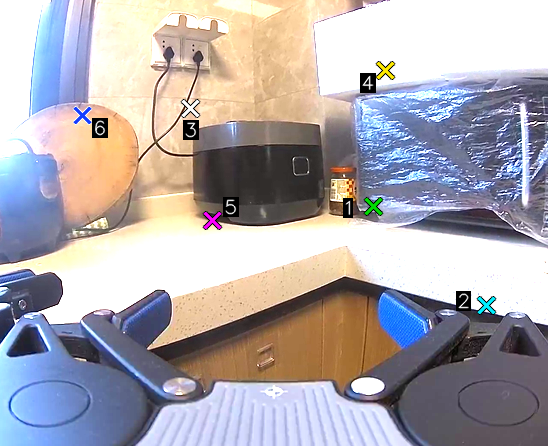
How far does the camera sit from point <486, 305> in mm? 311
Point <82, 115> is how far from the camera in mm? 658
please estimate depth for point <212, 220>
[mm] 775
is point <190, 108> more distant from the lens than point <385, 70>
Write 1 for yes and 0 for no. 1
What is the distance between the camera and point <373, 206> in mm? 612
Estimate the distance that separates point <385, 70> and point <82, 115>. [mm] 700
